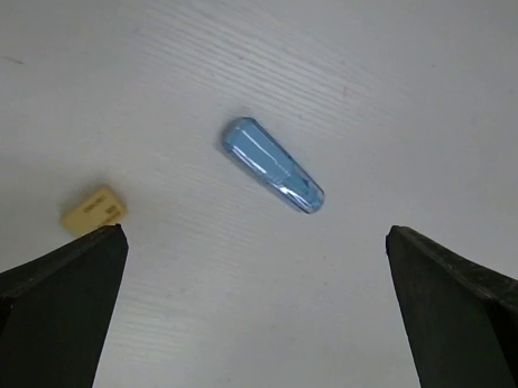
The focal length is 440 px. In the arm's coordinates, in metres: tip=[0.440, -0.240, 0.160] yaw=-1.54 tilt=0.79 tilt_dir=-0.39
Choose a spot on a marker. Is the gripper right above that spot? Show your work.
Marker: pixel (273, 167)
Spot straight below the gripper: (180, 175)
Offset right in the image: about 0.057 m
Offset up in the image: about 0.003 m
Image right, in the arm's axes = (cos(yaw), sin(yaw)) = (cos(-1.54), sin(-1.54)) = (0.031, -1.000)
Image up, in the arm's axes = (-sin(yaw), cos(yaw)) = (1.000, 0.031)
Move = offset right * image right + offset up * image up = 0.057 * (0.031, -1.000) + 0.003 * (1.000, 0.031) = (0.005, -0.057) m
New position = tip + move = (0.440, -0.240) + (0.005, -0.057) = (0.445, -0.297) m
Distance to move = sqrt(0.005^2 + (-0.057)^2) = 0.057 m
Lined up (within 0.02 m)? 0.057 >= 0.02, so no
